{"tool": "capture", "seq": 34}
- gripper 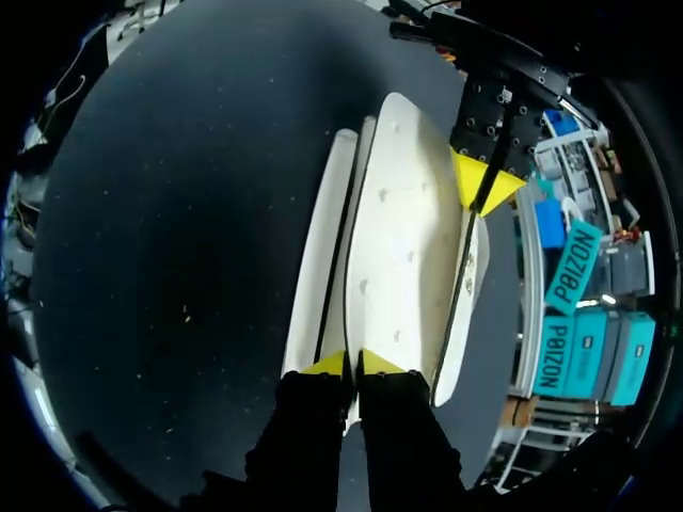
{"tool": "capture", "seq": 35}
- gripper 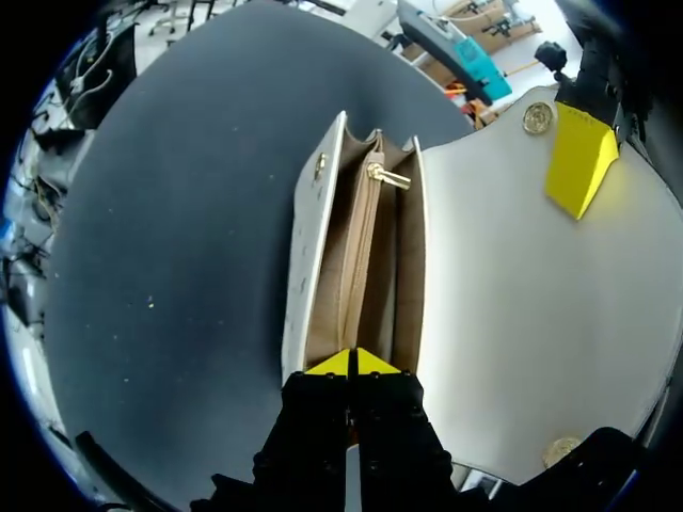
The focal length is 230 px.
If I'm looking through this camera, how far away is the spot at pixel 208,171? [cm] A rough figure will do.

17

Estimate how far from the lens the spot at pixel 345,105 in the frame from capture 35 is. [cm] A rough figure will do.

26

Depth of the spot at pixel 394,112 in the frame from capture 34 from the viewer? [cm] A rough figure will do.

13

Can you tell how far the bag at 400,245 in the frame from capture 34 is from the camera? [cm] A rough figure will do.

13

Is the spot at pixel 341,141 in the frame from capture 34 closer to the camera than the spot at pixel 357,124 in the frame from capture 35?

yes

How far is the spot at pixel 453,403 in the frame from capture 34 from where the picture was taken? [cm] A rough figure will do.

23

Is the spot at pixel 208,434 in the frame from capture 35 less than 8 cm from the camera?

no

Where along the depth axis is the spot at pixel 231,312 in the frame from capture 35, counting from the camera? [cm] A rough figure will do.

17

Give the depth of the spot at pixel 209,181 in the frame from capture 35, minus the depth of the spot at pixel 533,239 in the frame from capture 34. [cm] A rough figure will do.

-52

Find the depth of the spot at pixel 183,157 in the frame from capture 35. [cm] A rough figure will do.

15

